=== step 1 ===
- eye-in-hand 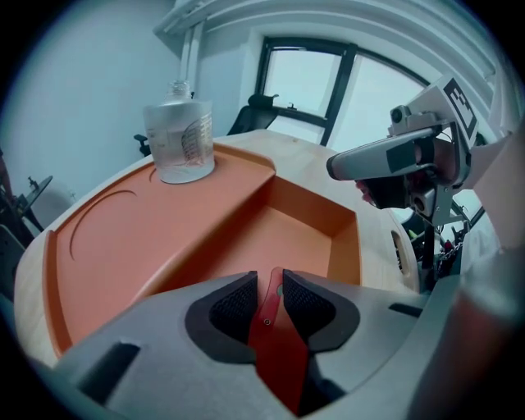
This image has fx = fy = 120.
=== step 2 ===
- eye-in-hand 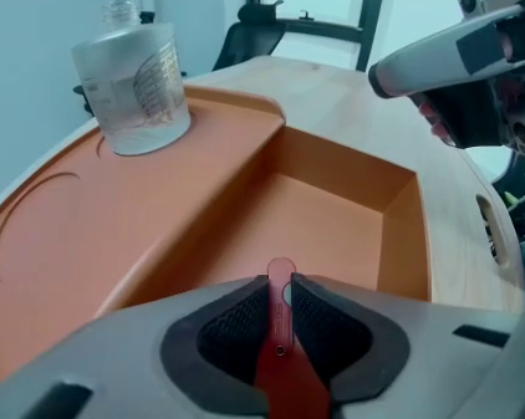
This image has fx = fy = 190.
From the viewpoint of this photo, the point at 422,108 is 95 millimeters away.
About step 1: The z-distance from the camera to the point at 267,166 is 153 millimeters.
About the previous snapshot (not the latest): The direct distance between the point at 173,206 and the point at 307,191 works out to 145 millimeters.
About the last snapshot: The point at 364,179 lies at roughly 150 millimeters from the camera.
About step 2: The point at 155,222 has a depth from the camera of 79 millimeters.
